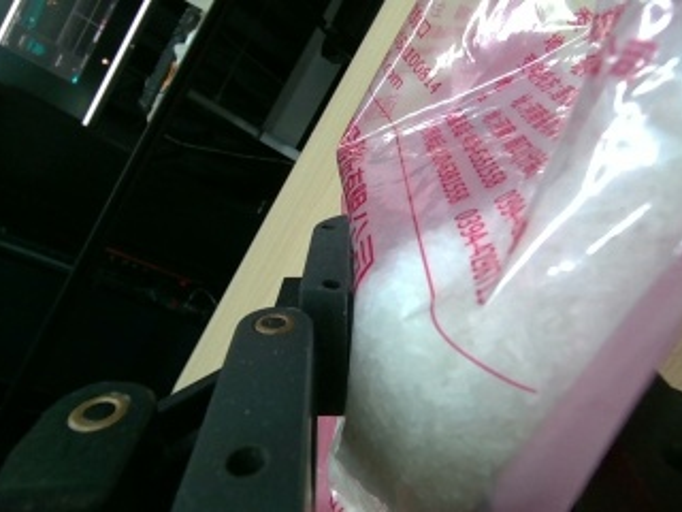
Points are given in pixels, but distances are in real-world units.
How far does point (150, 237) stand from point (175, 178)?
26.6 centimetres

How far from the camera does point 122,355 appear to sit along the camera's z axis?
1.410m

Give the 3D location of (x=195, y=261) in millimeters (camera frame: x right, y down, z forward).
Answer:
(-577, 21, 1879)

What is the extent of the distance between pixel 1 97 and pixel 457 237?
164.7 centimetres

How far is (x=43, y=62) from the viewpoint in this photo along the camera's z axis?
1300 mm

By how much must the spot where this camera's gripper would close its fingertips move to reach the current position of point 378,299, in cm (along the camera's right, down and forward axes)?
(-1.0, 0.6, -2.9)

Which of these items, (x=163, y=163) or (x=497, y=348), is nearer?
(x=497, y=348)

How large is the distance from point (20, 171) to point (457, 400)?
1718 millimetres

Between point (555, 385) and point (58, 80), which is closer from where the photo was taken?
point (555, 385)

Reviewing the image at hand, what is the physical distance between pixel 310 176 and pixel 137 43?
1.129 m

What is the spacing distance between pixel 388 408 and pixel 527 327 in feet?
0.082

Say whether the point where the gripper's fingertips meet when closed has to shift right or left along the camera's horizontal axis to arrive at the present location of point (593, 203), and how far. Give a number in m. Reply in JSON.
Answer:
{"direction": "right", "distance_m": 0.018}

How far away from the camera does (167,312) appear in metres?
1.513

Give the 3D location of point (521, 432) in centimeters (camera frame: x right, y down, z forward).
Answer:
(2.4, 2.3, 6.0)

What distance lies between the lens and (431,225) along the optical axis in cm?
8.5

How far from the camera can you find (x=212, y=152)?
1.695m

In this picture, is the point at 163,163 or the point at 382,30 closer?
the point at 382,30

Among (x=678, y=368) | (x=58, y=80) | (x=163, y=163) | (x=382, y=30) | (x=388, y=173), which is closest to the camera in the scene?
(x=388, y=173)

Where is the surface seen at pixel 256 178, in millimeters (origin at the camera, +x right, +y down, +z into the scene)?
(-318, -297, 1790)

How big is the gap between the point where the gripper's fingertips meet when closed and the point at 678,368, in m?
0.109

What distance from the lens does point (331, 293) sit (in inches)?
3.44

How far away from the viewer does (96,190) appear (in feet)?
4.924

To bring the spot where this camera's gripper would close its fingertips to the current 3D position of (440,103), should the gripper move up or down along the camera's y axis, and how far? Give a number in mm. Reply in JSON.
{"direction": "up", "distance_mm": 40}

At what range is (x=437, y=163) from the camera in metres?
0.096

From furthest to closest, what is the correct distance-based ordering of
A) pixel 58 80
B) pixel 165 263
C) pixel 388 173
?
pixel 165 263, pixel 58 80, pixel 388 173

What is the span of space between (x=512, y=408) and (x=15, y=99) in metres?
1.653

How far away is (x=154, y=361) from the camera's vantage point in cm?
144.8
